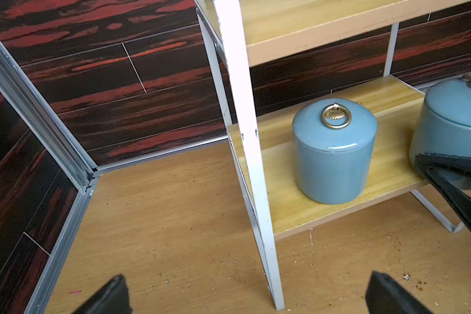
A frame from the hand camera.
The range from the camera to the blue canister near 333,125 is 8.3 inches.
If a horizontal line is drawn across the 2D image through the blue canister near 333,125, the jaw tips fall below it.
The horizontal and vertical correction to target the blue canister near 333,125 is 2.9 inches right and 0.3 inches up.
